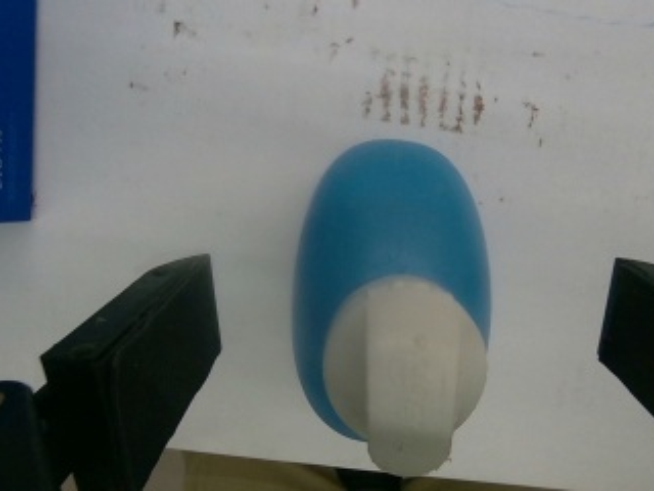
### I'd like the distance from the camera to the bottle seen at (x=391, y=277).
About 96 mm.

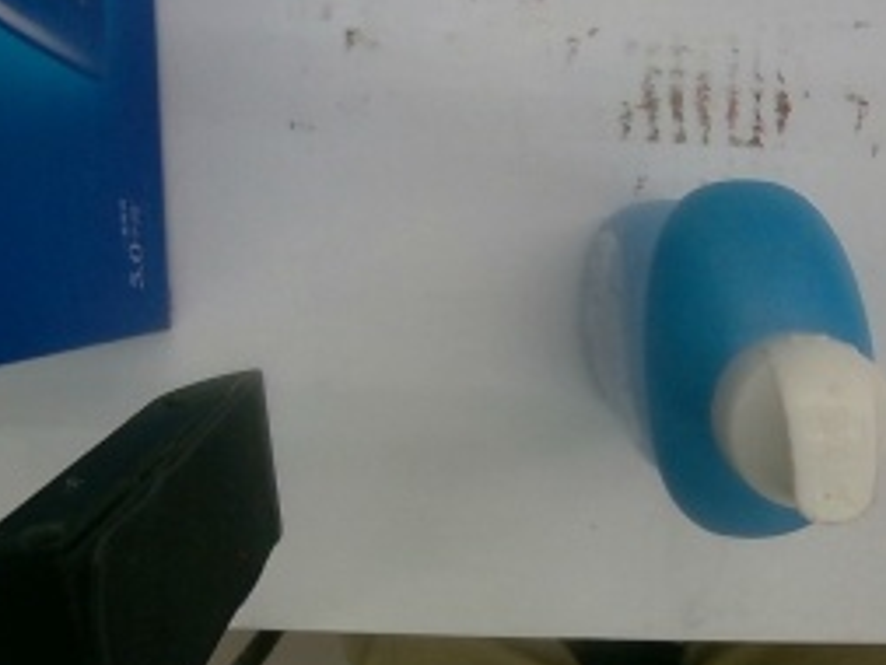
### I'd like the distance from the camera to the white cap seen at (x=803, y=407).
About 136 mm.

